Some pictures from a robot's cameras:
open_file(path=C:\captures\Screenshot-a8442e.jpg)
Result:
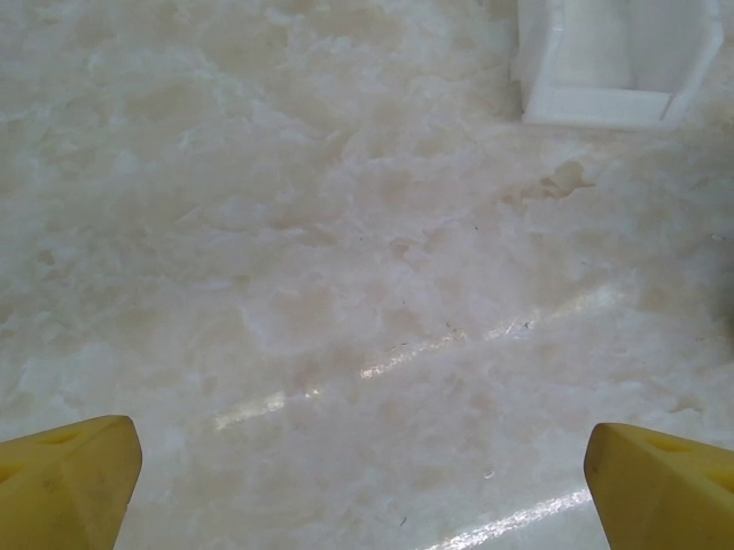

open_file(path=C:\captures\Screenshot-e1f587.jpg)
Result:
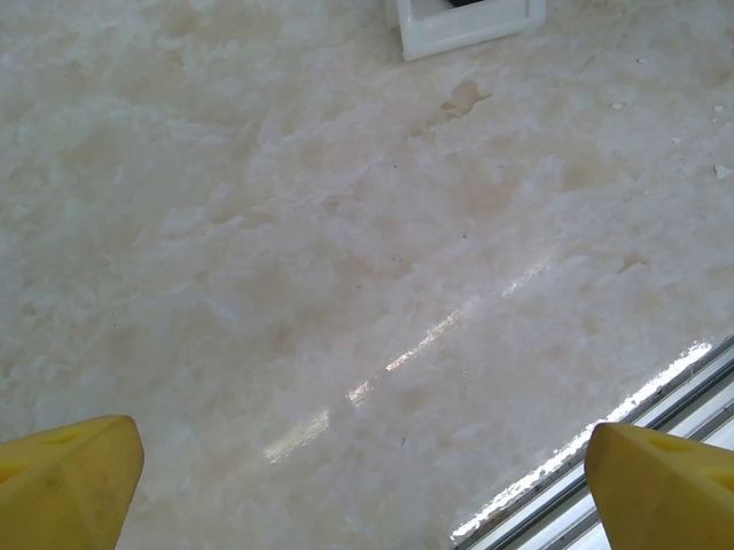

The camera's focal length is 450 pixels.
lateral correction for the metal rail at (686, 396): right
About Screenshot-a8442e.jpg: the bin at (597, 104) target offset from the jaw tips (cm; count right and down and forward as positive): (17.6, -4.3, 29.3)
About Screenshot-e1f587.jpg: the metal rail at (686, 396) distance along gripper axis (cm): 18.8
